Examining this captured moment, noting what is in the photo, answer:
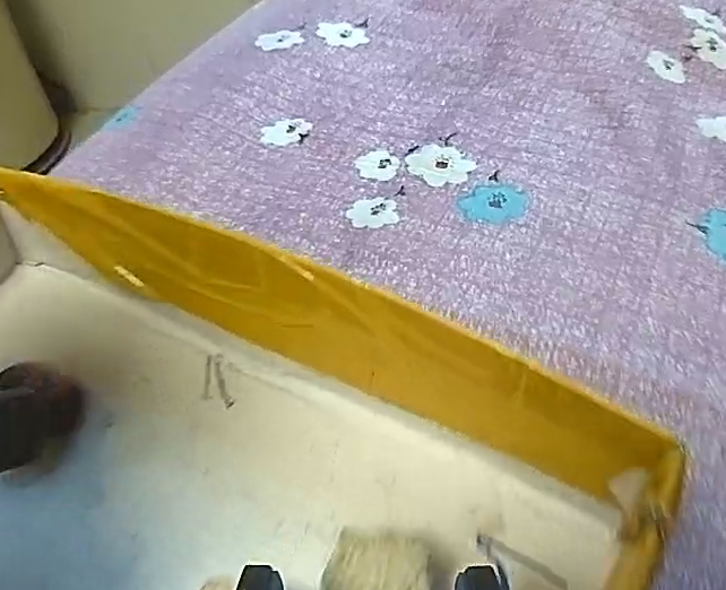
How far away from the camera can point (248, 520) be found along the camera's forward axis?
161 millimetres

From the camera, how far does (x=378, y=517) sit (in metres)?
0.158

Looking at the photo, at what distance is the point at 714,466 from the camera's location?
6.24 inches

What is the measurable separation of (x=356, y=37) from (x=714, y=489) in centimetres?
26.4

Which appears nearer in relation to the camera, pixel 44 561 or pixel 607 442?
pixel 607 442

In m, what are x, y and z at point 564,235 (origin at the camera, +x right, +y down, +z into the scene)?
(0.065, -0.021, 0.220)

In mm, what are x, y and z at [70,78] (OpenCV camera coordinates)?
(-833, -652, 1827)

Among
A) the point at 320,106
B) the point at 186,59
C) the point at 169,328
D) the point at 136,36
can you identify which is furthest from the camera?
the point at 136,36

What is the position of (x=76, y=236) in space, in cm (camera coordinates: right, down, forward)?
(-8.9, -2.0, 20.5)

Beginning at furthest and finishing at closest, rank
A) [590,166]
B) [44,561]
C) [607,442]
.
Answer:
[590,166] > [44,561] > [607,442]

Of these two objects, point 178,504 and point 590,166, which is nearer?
point 178,504

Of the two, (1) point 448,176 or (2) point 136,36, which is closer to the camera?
(1) point 448,176

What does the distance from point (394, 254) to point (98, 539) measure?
4.91 inches

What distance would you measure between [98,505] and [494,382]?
0.106 meters

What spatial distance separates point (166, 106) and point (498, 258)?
0.175 meters

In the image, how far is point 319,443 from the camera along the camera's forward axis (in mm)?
173

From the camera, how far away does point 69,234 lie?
0.675 feet

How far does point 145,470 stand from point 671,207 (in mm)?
189

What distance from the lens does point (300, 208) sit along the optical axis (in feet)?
0.810

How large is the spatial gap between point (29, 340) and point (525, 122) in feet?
0.654

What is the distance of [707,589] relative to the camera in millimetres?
137

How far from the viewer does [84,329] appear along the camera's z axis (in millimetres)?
208

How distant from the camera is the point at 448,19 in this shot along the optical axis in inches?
13.11
